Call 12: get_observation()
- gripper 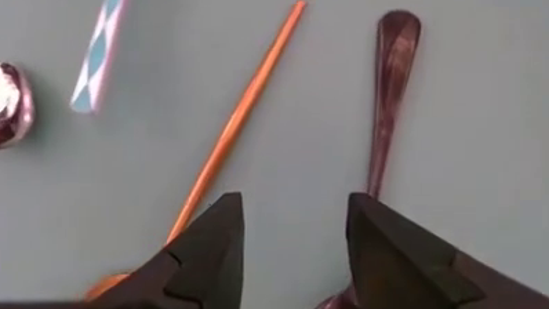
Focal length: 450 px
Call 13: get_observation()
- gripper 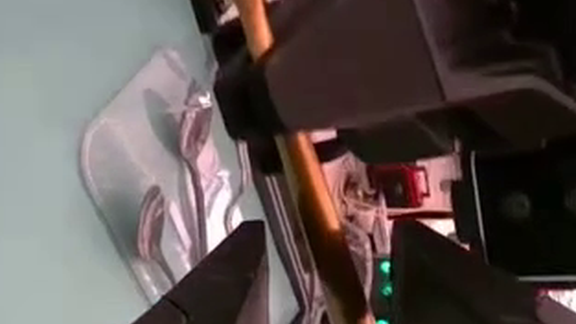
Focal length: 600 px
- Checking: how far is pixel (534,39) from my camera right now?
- 0.123 m.
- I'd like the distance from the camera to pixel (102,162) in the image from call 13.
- 0.344 m.
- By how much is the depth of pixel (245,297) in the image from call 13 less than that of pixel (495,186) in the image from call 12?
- 0.145 m.
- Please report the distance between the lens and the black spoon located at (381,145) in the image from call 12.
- 0.220 m.
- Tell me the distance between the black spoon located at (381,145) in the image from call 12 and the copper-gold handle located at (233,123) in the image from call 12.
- 0.073 m.
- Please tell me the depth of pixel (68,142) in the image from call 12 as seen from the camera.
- 0.230 m.
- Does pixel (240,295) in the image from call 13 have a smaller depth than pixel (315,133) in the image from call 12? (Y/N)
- Y.
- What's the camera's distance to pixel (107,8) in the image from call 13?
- 0.358 m.
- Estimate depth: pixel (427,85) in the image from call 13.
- 0.105 m.
